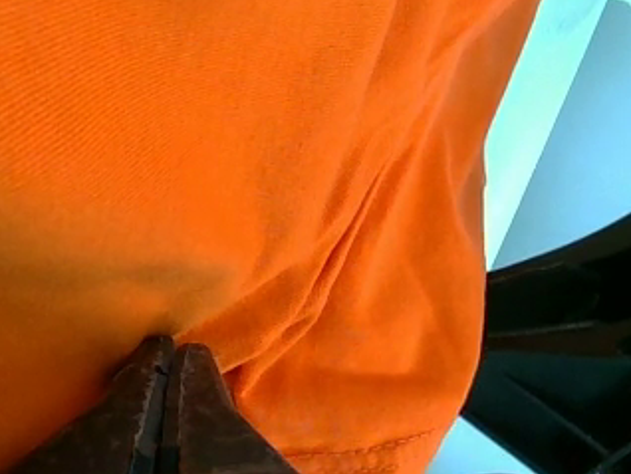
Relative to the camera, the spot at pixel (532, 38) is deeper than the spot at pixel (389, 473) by 16.3 centimetres.
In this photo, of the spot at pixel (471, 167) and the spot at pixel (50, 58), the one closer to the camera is the spot at pixel (50, 58).
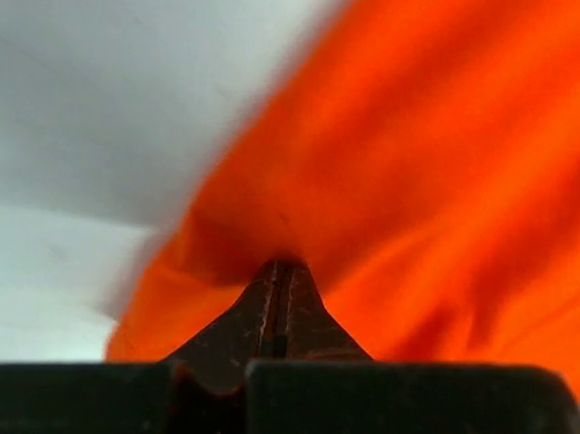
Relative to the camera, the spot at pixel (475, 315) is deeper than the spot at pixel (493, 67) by 5.8 centimetres.
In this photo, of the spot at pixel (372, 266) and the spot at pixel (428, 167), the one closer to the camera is the spot at pixel (428, 167).
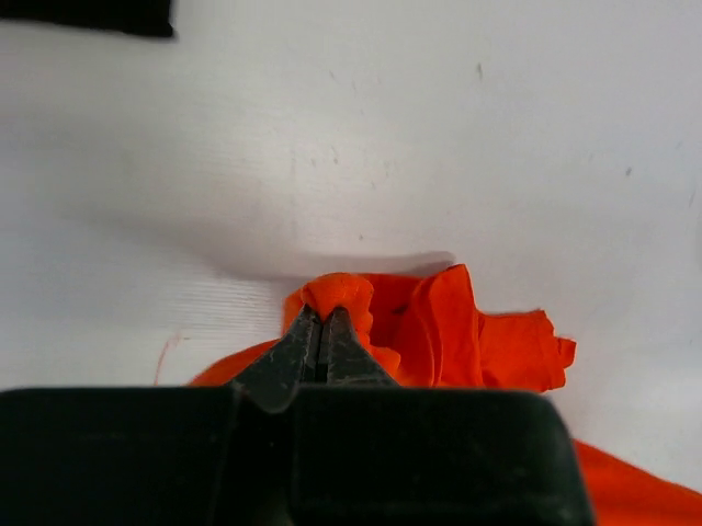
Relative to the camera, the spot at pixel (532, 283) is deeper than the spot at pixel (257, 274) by 9.9 centimetres.
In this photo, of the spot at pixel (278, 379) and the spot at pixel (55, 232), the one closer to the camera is the spot at pixel (278, 379).
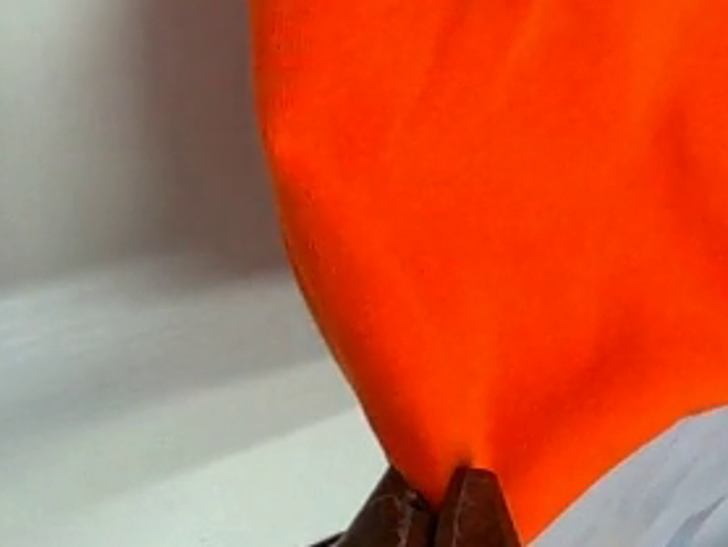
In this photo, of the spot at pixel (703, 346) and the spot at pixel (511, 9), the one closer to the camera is the spot at pixel (511, 9).
